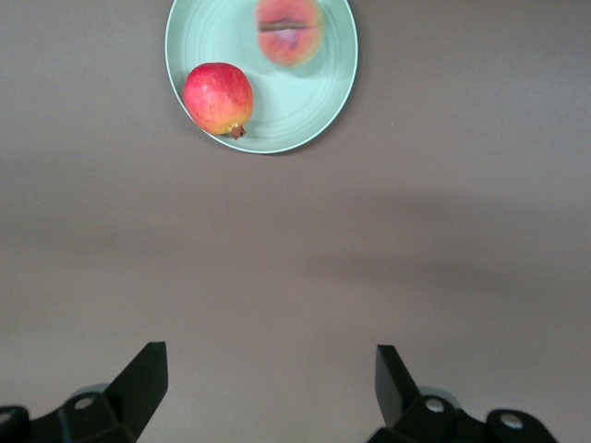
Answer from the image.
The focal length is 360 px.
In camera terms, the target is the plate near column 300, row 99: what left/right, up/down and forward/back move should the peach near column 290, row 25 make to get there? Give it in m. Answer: 0.011 right, 0.049 down, 0.081 forward
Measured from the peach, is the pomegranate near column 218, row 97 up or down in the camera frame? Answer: down
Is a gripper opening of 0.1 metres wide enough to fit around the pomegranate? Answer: yes
